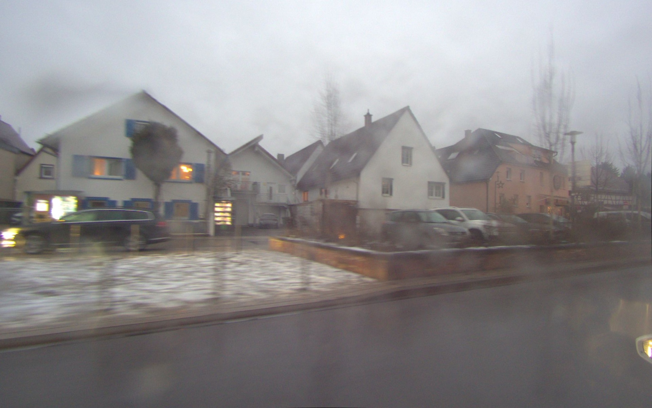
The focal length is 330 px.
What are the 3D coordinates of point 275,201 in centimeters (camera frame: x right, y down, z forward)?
(-572, -50, 3609)

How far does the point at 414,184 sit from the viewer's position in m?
26.2

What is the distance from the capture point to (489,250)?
25.9 feet

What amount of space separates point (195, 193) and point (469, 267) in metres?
17.2

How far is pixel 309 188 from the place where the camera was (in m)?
33.1

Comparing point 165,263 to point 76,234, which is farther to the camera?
point 76,234

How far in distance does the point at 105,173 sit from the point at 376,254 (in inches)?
721

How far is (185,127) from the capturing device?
66.3ft

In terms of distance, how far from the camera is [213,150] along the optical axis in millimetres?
21015

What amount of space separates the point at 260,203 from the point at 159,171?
19.1m

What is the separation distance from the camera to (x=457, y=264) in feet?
24.3

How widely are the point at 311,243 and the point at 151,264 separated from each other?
4008 millimetres

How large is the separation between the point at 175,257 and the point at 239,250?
2.15 meters

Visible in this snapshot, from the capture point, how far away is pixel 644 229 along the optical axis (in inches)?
562

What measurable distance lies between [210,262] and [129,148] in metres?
12.3

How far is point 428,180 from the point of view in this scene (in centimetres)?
2688

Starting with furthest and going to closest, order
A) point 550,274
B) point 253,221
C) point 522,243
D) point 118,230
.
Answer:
point 253,221, point 118,230, point 522,243, point 550,274

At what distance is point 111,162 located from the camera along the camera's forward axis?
19061 mm

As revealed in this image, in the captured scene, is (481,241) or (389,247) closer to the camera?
(389,247)

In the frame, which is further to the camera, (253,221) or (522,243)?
(253,221)

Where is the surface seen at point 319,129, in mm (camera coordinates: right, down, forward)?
(-310, -2650, 12008)

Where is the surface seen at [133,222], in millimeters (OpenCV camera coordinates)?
(-5525, 450, 9503)

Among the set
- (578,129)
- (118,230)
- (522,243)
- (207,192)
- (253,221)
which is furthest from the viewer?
(253,221)
